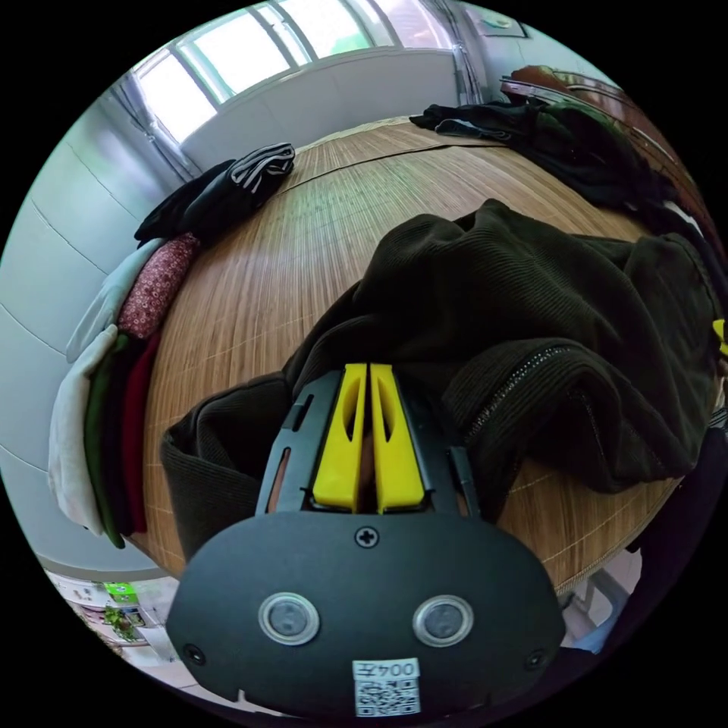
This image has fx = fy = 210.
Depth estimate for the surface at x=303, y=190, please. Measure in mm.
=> 404mm
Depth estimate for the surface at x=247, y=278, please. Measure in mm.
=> 307mm
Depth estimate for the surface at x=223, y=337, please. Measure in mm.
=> 270mm
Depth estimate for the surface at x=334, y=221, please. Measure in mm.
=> 297mm
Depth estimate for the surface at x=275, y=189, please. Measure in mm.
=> 469mm
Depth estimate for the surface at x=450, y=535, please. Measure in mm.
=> 45mm
